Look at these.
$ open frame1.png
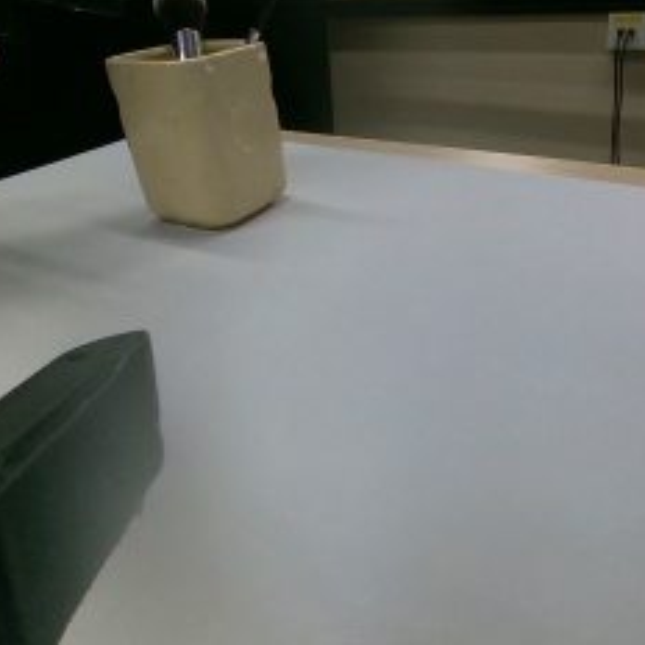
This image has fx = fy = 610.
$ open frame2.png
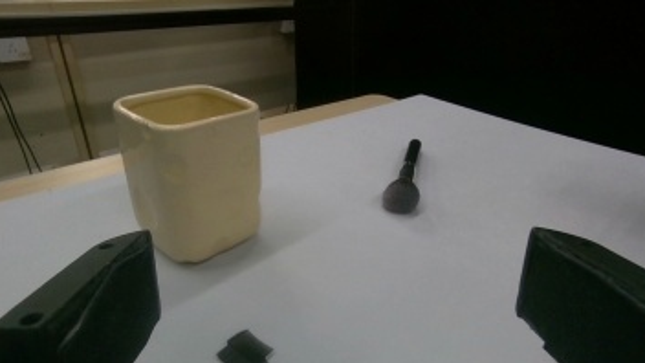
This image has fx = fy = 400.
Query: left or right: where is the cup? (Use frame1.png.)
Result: left
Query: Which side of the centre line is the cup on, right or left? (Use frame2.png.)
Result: left
